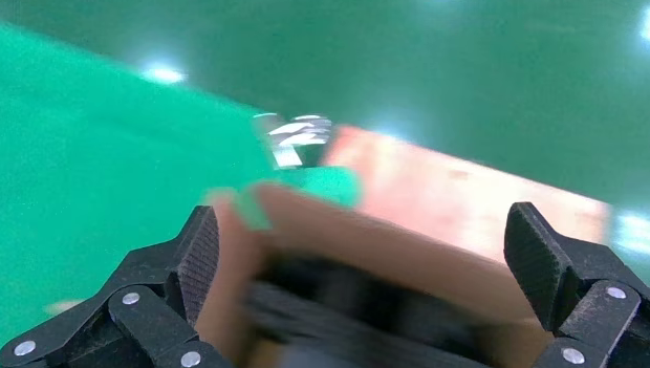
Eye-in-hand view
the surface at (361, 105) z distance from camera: 50 centimeters
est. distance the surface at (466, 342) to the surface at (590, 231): 18 centimeters
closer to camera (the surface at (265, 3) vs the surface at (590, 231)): the surface at (590, 231)
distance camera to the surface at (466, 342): 39 centimeters
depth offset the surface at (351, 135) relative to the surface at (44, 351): 40 centimeters
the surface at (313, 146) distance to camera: 49 centimeters
